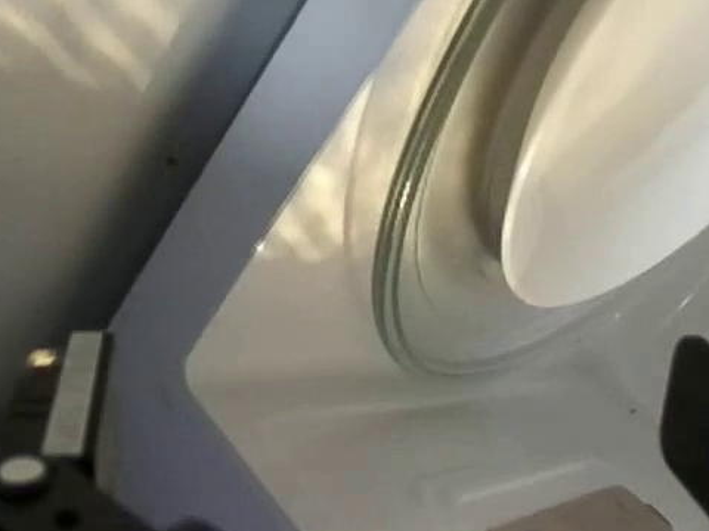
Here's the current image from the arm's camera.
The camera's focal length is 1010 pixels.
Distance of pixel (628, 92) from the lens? The camera is 29.4 cm from pixel (628, 92).
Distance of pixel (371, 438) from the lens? The camera is 30.6 cm from pixel (371, 438).
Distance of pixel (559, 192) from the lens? The camera is 29.9 cm from pixel (559, 192).
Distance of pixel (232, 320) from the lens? The camera is 25.9 cm from pixel (232, 320).
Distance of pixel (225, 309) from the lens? The camera is 25.4 cm from pixel (225, 309).
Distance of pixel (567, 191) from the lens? The camera is 30.3 cm from pixel (567, 191).
